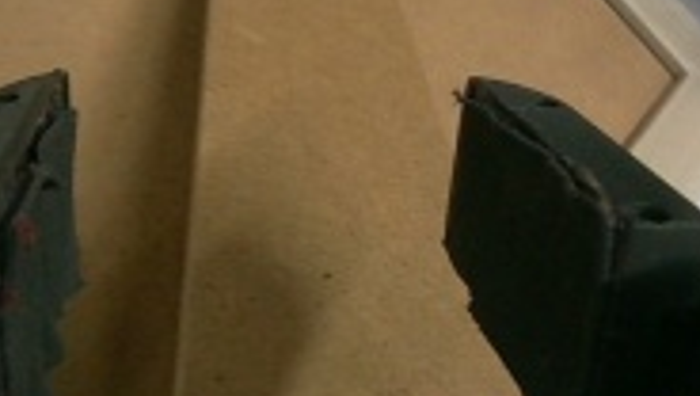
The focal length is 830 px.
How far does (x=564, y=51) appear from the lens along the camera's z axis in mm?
239

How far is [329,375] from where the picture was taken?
0.122 m

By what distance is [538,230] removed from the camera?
0.090m

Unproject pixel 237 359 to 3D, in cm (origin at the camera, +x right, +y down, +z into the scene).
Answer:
(-1.6, 2.2, 11.5)

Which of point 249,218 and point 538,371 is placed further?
point 249,218

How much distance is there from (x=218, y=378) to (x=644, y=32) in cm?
19.5

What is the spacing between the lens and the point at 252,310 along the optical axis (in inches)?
4.76

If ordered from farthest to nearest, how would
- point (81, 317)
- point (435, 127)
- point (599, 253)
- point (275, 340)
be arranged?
1. point (435, 127)
2. point (81, 317)
3. point (275, 340)
4. point (599, 253)

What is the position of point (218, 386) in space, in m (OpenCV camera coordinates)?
(-0.018, 0.025, 0.111)

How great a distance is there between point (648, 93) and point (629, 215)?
0.185 m

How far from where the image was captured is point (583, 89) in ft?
0.778

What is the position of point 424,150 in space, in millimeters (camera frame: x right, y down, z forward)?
(13, -9, 163)

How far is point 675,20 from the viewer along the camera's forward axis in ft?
0.883

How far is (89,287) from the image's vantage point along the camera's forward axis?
14.3 centimetres

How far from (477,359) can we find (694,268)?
4.8 centimetres

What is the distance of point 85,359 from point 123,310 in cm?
1.1

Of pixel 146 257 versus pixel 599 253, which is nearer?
pixel 599 253

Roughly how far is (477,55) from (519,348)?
13.6cm

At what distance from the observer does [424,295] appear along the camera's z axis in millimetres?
127

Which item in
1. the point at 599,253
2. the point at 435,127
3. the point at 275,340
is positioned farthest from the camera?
the point at 435,127

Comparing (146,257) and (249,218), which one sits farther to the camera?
(146,257)

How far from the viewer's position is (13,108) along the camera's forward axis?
0.289ft
